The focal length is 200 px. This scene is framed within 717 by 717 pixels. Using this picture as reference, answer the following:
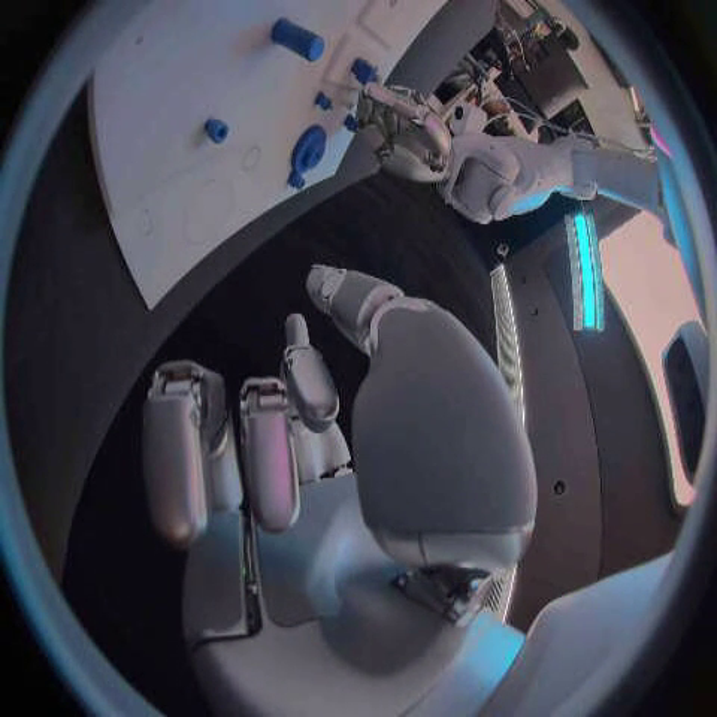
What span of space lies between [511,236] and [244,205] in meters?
3.26

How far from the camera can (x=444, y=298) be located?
53.59 inches

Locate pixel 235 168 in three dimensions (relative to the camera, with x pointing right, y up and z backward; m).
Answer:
(-0.111, 0.146, -0.142)

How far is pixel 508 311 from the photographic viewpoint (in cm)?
183.1

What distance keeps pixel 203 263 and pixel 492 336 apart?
221.1 cm

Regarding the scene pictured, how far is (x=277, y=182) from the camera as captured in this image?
225 mm

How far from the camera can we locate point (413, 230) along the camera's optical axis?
1397 millimetres

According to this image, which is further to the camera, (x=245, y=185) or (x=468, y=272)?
(x=468, y=272)

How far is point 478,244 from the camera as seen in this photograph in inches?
89.38

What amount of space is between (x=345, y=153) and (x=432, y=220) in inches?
68.01

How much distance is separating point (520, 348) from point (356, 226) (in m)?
1.69

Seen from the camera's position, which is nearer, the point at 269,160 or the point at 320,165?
the point at 269,160

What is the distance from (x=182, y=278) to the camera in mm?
183

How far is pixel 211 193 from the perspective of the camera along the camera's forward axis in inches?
5.40

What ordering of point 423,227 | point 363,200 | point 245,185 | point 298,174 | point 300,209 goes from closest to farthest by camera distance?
point 245,185
point 298,174
point 300,209
point 363,200
point 423,227

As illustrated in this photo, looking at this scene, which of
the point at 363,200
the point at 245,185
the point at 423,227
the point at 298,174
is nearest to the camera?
the point at 245,185

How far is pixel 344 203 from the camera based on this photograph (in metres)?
1.05

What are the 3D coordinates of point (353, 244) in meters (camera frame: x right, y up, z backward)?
(0.009, 0.478, -0.995)

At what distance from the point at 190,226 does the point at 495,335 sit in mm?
2379

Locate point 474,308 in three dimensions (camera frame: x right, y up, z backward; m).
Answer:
(1.135, 0.369, -1.649)

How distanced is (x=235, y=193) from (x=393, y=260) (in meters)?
1.09

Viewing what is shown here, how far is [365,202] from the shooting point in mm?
1165
